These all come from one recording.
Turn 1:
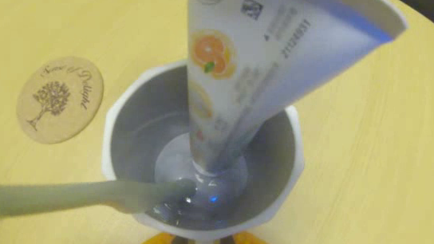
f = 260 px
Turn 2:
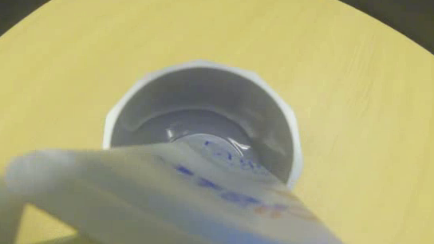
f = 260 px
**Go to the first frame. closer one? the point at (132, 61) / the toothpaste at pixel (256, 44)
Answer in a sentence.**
Out of the point at (132, 61) and the toothpaste at pixel (256, 44), closest to the camera is the toothpaste at pixel (256, 44).

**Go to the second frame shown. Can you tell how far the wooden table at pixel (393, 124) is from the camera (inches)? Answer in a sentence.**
The photo places the wooden table at pixel (393, 124) at a depth of 9.4 inches.

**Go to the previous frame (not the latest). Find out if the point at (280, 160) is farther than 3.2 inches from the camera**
Yes

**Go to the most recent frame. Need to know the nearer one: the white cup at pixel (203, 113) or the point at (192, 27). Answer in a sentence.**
In the comparison between the white cup at pixel (203, 113) and the point at (192, 27), the closer to the camera is the white cup at pixel (203, 113).

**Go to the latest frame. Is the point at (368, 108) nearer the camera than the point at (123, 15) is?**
Yes

